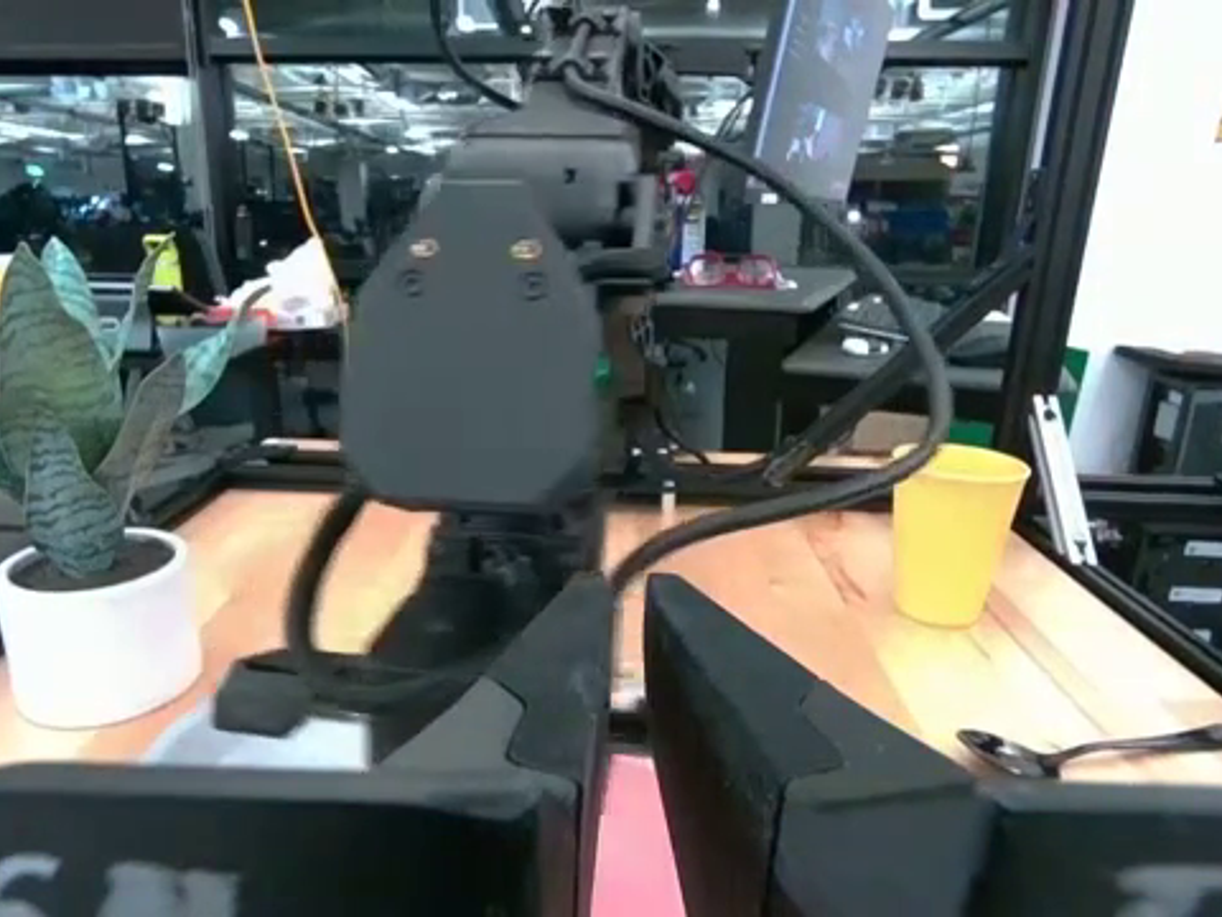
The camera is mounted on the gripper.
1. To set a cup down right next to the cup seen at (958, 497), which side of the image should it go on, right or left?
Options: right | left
right
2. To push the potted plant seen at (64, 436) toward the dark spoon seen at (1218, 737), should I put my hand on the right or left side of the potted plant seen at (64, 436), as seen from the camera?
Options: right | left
left
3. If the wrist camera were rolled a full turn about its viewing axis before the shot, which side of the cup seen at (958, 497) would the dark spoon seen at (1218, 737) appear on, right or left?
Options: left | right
right
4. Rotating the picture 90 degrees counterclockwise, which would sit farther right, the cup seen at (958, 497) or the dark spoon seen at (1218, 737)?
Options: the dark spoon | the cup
the dark spoon
